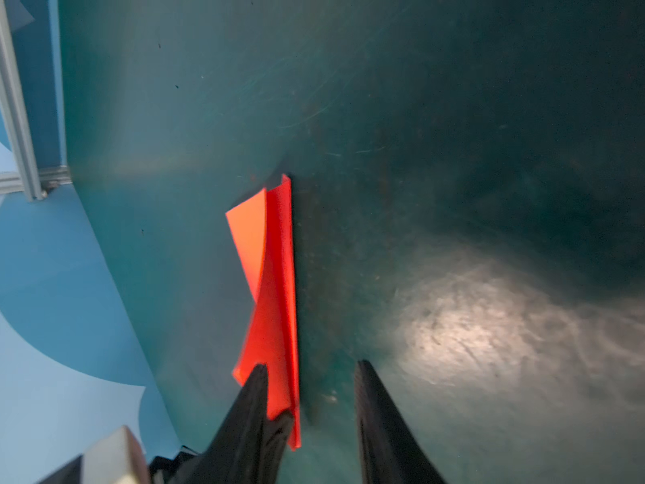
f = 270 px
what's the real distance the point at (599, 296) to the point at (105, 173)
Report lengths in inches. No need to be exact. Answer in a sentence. In the real scene, the point at (599, 296) and the point at (105, 173) are separated by 23 inches, point to point.
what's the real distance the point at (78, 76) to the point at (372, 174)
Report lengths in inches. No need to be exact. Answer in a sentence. In the real scene, the point at (78, 76) and the point at (372, 174) are separated by 21 inches, point to point.
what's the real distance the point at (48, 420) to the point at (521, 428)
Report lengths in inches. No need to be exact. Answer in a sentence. In the real scene, the point at (48, 420) and the point at (521, 428) are separated by 32 inches, point to point.
